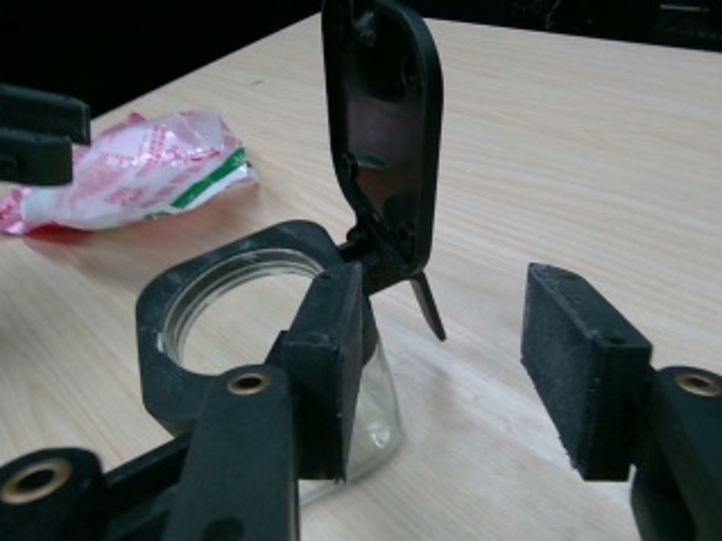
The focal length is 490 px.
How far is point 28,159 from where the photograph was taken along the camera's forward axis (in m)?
0.240

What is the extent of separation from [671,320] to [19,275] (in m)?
0.406

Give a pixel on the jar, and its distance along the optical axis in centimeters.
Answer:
(166, 327), 17.1 centimeters

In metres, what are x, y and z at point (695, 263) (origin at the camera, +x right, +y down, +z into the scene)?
(0.175, -0.004, 0.242)

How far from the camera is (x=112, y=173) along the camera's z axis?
37.0 centimetres

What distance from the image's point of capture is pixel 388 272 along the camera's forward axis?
17.0 cm

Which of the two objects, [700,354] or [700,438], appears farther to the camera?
[700,354]

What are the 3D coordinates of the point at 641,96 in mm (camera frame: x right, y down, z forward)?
(223, -139, 371)

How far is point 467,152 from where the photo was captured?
35.8 centimetres

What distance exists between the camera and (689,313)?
22.2cm

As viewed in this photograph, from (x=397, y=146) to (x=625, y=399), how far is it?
90 millimetres

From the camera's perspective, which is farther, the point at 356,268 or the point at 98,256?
the point at 98,256

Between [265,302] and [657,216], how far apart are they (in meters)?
0.233

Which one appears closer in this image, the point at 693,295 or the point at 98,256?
the point at 693,295

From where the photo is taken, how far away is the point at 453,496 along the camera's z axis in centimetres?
18.8

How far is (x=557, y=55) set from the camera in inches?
17.74

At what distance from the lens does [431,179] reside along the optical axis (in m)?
0.125

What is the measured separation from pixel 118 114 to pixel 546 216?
1.515ft
